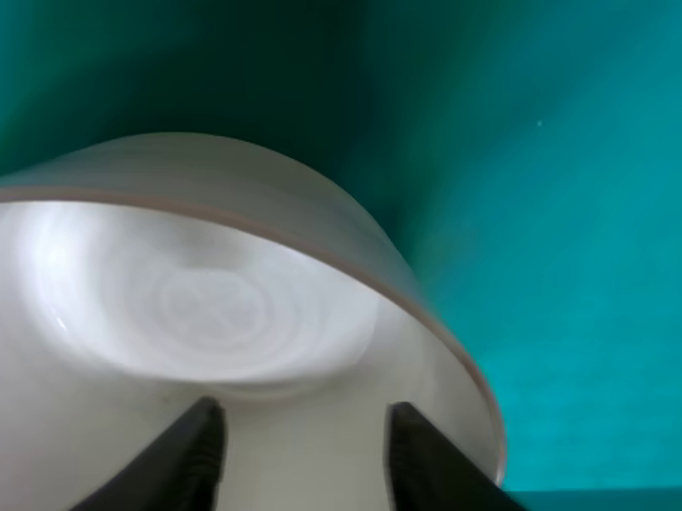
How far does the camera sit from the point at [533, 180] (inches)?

4.0 inches

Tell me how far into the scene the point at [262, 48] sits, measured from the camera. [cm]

8.4 centimeters

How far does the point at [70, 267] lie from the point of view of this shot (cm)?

10.7 centimeters

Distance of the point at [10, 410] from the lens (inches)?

4.2 inches

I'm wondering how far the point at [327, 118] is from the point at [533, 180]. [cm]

4.6 centimeters

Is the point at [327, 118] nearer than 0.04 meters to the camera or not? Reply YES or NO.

NO

